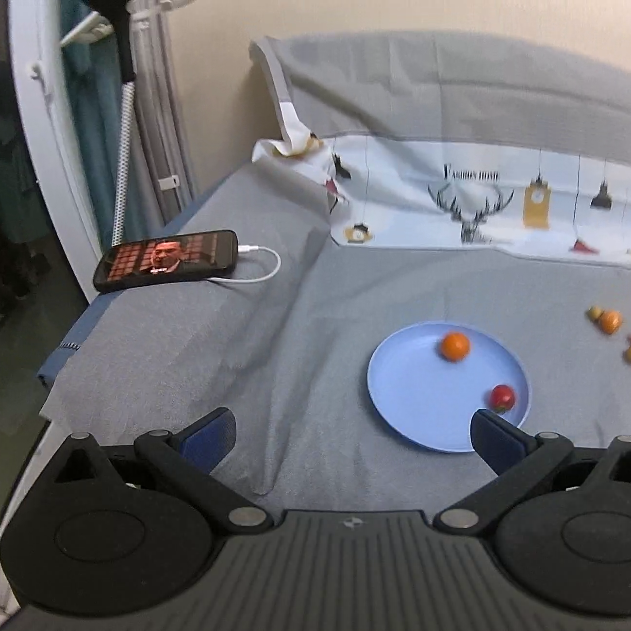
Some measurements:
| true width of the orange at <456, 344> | 4 cm. |
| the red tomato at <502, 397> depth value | 39 cm. |
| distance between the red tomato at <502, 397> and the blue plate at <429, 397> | 9 cm. |
